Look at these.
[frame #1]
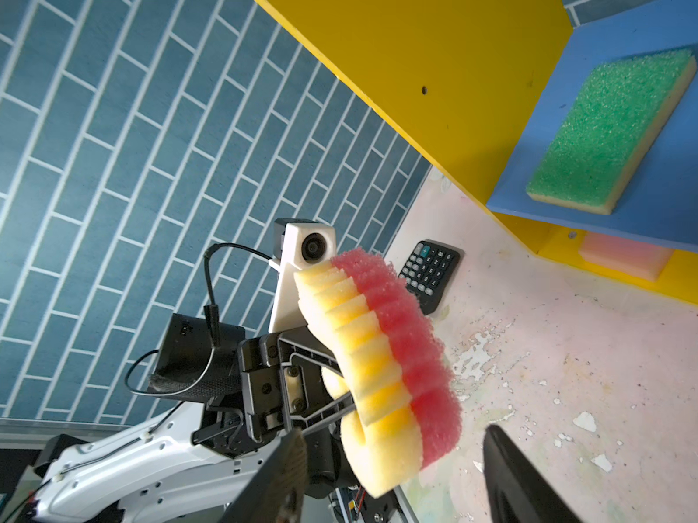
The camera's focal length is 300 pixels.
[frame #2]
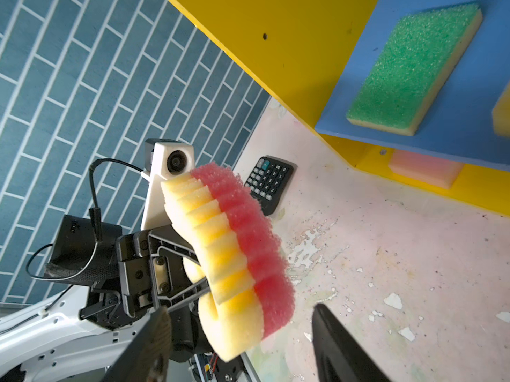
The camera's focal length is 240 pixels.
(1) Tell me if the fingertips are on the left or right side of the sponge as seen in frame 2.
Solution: left
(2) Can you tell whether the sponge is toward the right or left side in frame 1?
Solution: right
